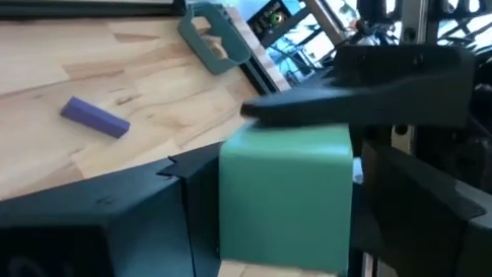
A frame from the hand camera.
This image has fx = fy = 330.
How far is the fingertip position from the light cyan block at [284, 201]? Around 2.9 cm.
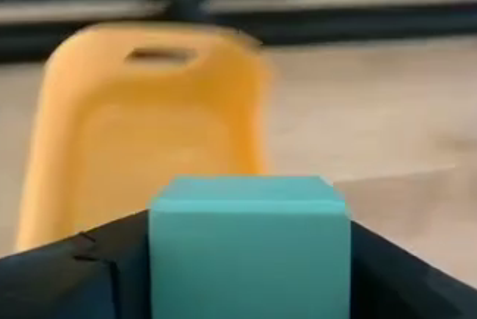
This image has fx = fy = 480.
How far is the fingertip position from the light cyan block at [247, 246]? Around 3.3 cm.
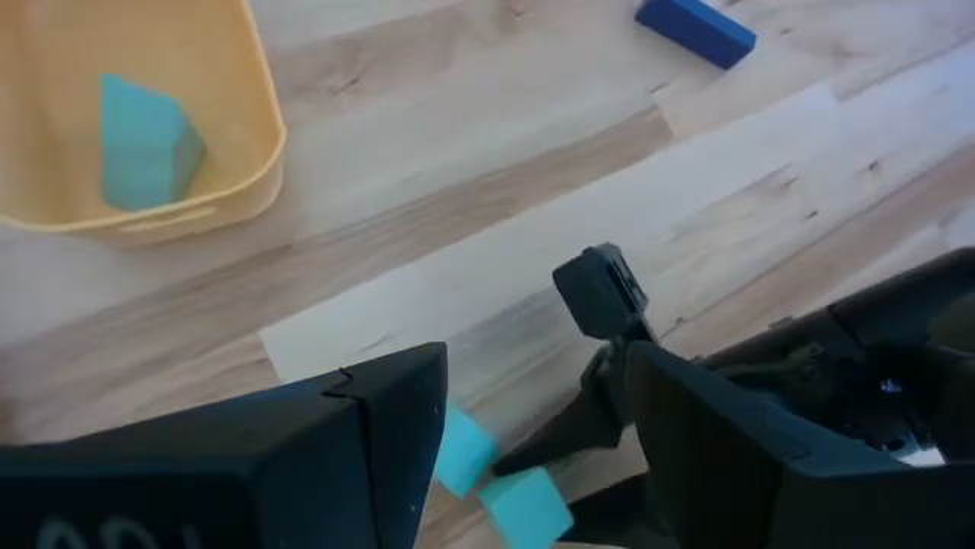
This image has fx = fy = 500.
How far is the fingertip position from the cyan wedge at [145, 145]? Around 19.8 cm.
